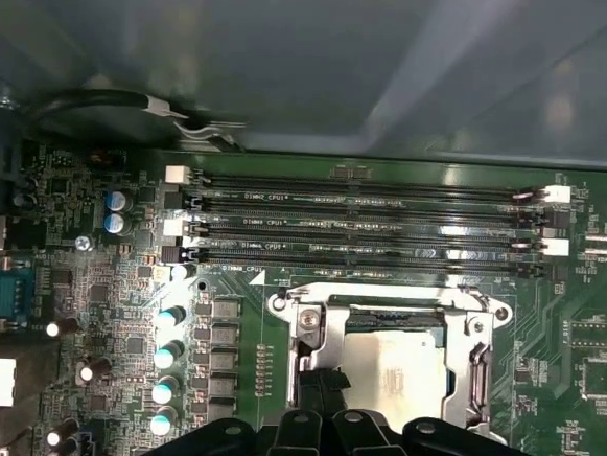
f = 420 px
camera distance difference the silvery-beige square cpu at (395, 366) vs the spot at (366, 47) ... 0.077 m
distance camera to the thin silver metal cpu cover at (311, 329) ... 0.168 m
measured depth of the green motherboard at (578, 392) ... 0.178 m
camera range to the spot at (201, 266) ... 0.171 m
distance the silvery-beige square cpu at (395, 366) to the green motherboard at (578, 392) ... 0.082 m
